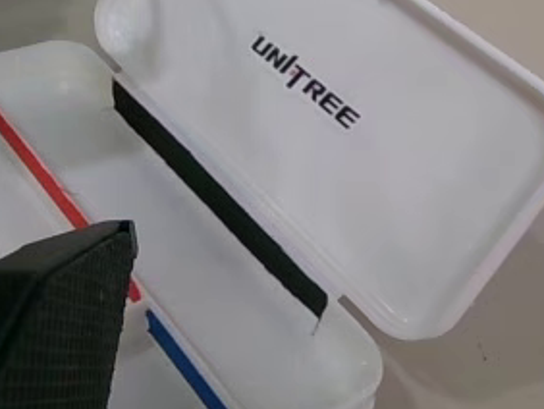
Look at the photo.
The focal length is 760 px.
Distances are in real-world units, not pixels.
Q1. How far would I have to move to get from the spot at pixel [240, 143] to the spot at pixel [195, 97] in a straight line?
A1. roughly 2.8cm

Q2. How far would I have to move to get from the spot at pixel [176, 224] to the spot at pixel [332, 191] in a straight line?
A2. roughly 6.5cm

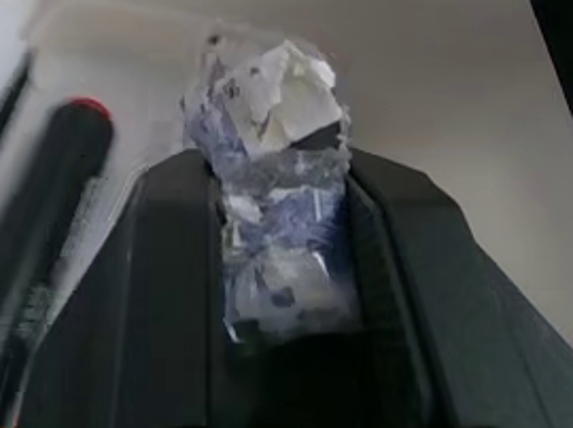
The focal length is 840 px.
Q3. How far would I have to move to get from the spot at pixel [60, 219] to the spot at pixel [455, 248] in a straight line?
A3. roughly 14.0cm

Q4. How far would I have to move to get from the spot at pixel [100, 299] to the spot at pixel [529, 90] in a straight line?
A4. roughly 24.3cm

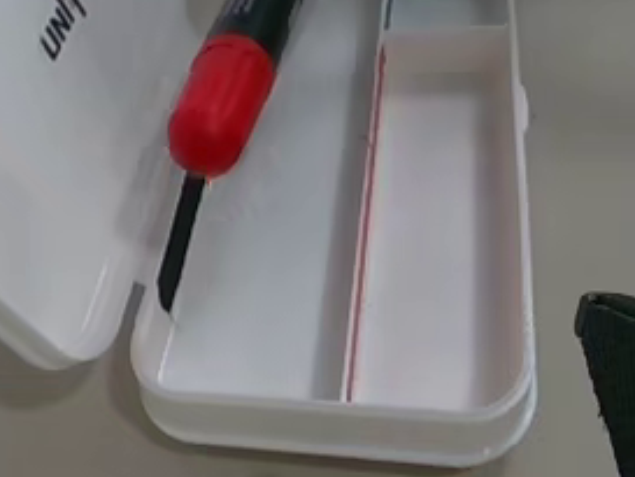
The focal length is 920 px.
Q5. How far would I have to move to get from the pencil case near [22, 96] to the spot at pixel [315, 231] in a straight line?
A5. roughly 8.5cm

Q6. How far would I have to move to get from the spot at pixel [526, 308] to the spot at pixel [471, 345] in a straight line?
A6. roughly 1.7cm

